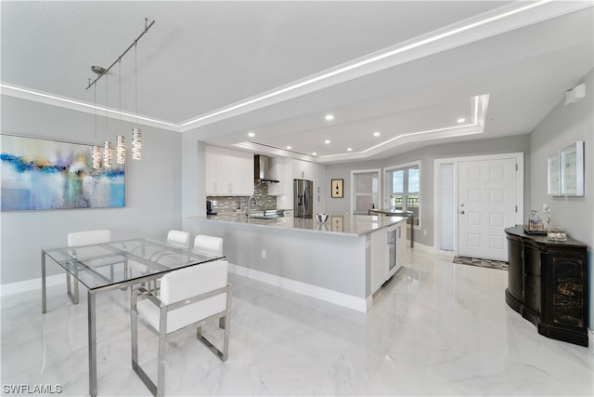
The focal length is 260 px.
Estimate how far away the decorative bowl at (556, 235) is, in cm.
234.0
